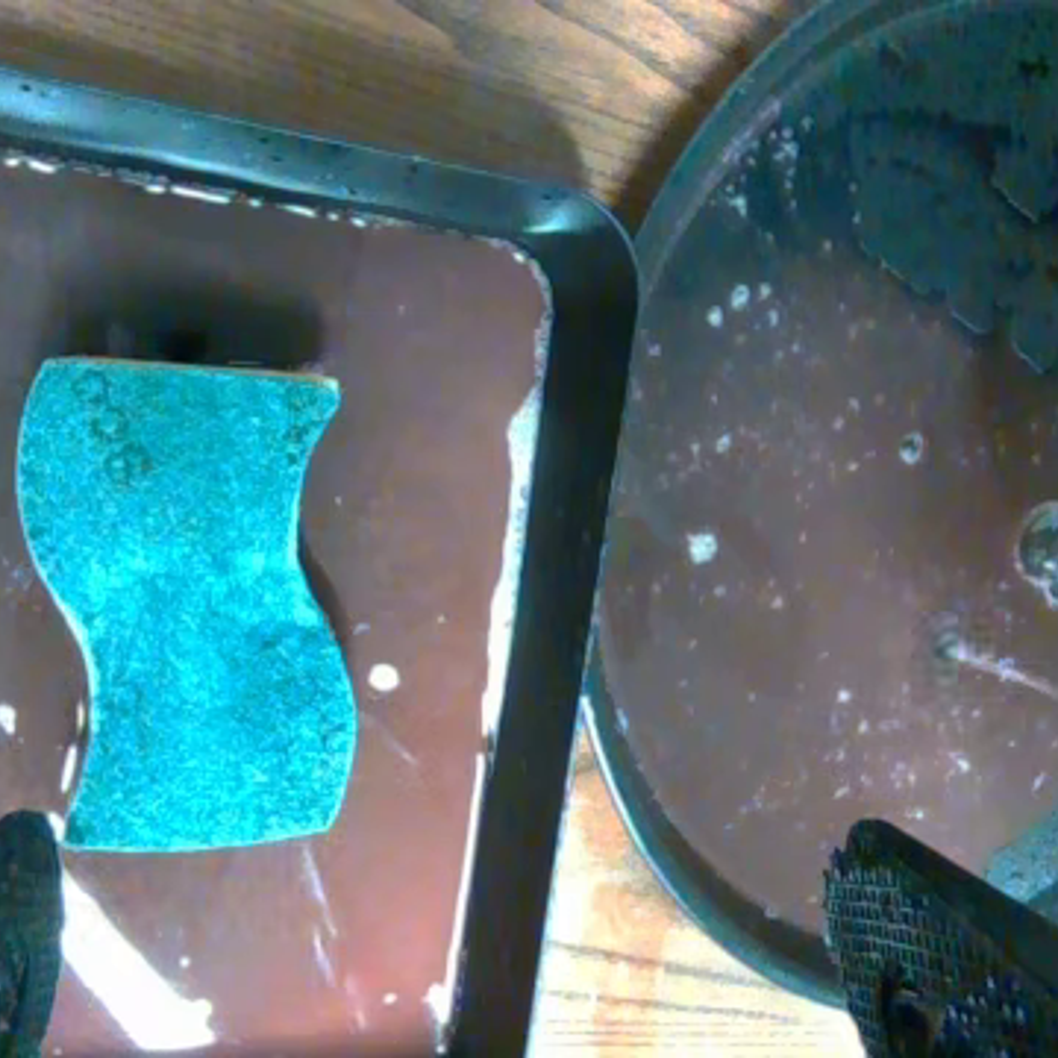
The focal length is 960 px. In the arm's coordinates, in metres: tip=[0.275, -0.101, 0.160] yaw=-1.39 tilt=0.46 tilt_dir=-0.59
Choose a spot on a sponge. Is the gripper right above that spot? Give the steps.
Sponge: pixel (183, 601)
Going straight down, the gripper lands at: (247, 596)
Gap right in the image ≈ -0.015 m
Gap up in the image ≈ 0.000 m
Image right, in the arm's axes = (cos(yaw), sin(yaw)) = (cos(-1.39), sin(-1.39)) = (0.180, -0.984)
Image up, in the arm's axes = (-sin(yaw), cos(yaw)) = (0.984, 0.180)
Move = gap right × image right + gap up × image up = -0.015 × (0.180, -0.984) + 0.000 × (0.984, 0.180) = (-0.003, 0.015) m
Goal = tip + move = (0.275, -0.101) + (-0.003, 0.015) = (0.272, -0.086) m
Length of the move = √((-0.003)² + 0.015²) = 0.015 m
Lined up (within 0.02 m)? 0.015 < 0.02, so yes
